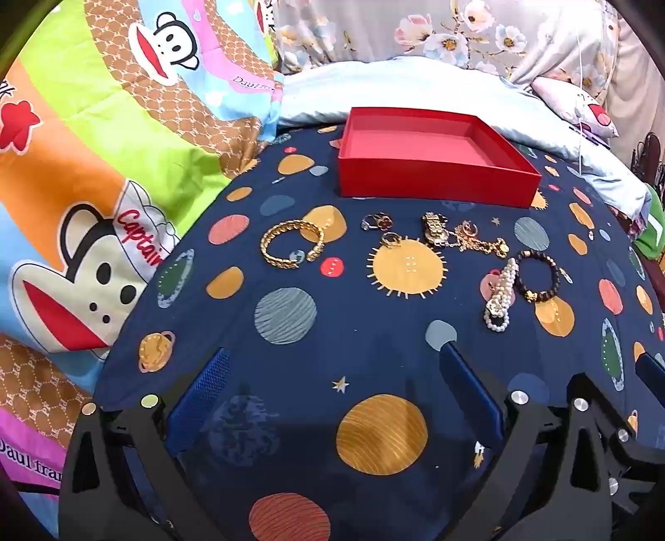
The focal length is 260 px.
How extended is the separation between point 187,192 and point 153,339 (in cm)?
20.7

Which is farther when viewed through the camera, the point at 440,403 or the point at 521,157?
the point at 521,157

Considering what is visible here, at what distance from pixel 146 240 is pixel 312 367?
9.18 inches

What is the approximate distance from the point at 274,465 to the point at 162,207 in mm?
288

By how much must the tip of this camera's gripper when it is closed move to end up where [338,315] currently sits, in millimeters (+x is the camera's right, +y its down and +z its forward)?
(4, -2, 55)

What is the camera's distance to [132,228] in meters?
0.216

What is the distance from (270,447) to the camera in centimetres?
12.5

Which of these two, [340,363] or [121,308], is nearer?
[340,363]

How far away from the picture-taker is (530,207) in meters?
0.248

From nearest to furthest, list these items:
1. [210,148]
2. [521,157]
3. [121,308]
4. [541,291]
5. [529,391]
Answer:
[529,391], [541,291], [121,308], [521,157], [210,148]

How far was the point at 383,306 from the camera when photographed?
7.36 inches

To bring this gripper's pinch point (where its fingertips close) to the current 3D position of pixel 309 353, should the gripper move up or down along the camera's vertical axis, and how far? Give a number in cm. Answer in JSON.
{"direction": "down", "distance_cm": 2.1}

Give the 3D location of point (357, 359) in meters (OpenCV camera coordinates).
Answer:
(0.016, 0.059, 0.161)

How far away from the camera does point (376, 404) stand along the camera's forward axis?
5.52 inches

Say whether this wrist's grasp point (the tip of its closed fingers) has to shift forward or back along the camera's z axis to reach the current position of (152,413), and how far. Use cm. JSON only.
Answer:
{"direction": "back", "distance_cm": 7.5}

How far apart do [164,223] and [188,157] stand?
3.86 inches

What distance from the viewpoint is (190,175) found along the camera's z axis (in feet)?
0.961

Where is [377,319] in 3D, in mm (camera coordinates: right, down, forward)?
(32, 35, 180)

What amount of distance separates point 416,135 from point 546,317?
367 millimetres

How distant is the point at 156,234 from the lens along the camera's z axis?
9.69 inches

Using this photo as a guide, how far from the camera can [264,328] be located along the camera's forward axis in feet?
0.596

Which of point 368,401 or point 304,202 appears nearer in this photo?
point 368,401

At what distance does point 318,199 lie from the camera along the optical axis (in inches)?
11.10

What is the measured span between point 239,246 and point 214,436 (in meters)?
0.176

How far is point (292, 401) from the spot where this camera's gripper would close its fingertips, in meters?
0.056

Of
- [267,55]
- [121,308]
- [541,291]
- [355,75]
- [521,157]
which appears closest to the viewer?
[541,291]

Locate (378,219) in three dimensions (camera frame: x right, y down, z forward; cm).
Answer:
(4.5, -5.1, 24.8)
